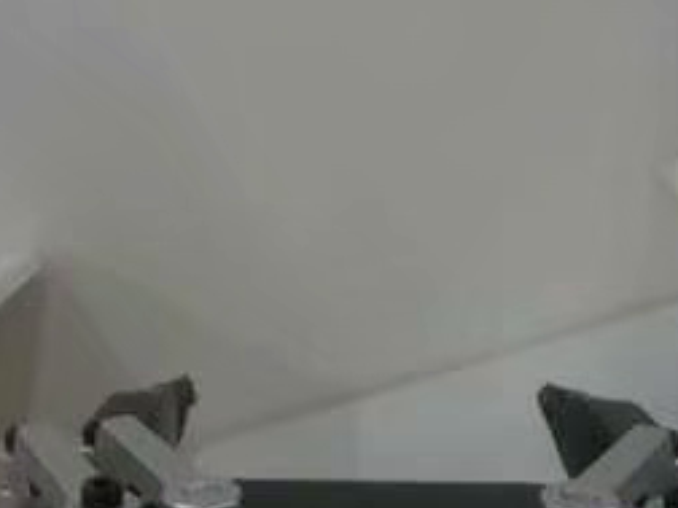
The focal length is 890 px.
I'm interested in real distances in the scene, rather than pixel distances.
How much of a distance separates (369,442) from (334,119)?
246mm

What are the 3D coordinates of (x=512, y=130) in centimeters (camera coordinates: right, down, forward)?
(13.4, -9.6, 67.8)

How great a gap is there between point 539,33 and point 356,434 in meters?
0.334

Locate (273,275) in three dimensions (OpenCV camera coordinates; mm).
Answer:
(-54, 16, 725)

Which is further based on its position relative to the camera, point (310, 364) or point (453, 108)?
point (310, 364)

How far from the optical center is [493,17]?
65.2 cm

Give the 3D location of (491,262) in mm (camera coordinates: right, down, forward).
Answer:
(121, 5, 711)

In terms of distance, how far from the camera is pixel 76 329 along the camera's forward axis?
751 millimetres

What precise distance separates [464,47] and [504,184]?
111 millimetres

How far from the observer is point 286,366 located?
749 millimetres

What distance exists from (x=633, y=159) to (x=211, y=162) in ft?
1.080

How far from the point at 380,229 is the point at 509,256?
0.105 metres

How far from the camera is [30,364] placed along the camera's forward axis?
0.763 metres

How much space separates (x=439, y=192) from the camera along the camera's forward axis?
2.284ft

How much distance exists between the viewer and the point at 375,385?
0.747 metres

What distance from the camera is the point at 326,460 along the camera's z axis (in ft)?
2.207

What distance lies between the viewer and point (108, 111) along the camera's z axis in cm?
69.2

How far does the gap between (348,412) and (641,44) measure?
1.198 feet

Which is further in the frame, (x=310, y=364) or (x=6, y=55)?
(x=310, y=364)

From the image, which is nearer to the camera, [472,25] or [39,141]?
[472,25]

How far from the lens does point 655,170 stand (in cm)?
68.1
